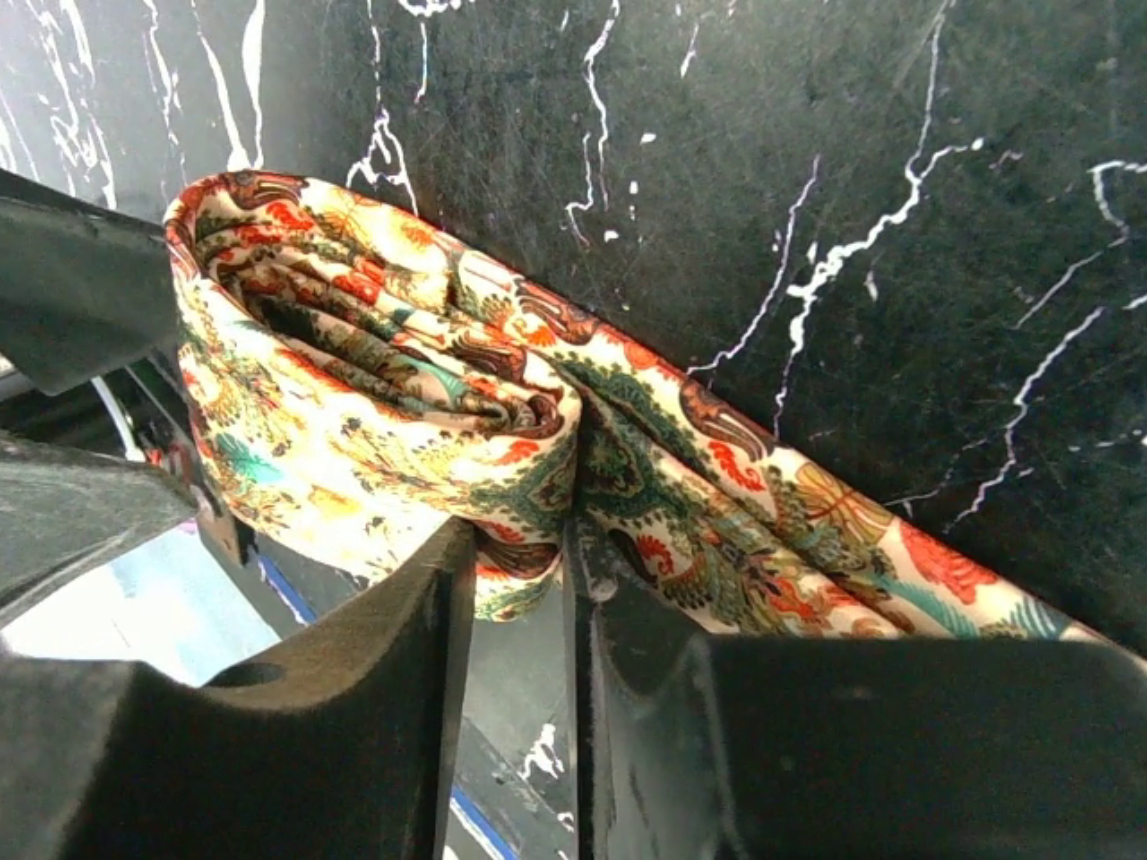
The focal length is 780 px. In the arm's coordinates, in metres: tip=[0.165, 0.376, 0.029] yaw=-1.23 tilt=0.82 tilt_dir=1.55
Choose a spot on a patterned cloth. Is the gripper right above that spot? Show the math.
Patterned cloth: at (352, 296)
Spot straight below the gripper: (516, 529)
Error right in the image ≈ -0.044 m
Error up in the image ≈ 0.036 m
Image right, in the arm's axes = (cos(yaw), sin(yaw)) = (cos(-1.23), sin(-1.23)) = (0.334, -0.942)
Image up, in the arm's axes = (-sin(yaw), cos(yaw)) = (0.942, 0.334)
Move = error right · image right + error up · image up = -0.044 · (0.334, -0.942) + 0.036 · (0.942, 0.334) = (0.019, 0.053) m
New position = tip + move = (0.165, 0.376) + (0.019, 0.053) = (0.184, 0.429) m
Distance to move = √(0.019² + 0.053²) = 0.056 m
Lined up (within 0.02 m)? 0.056 ≥ 0.02, so no
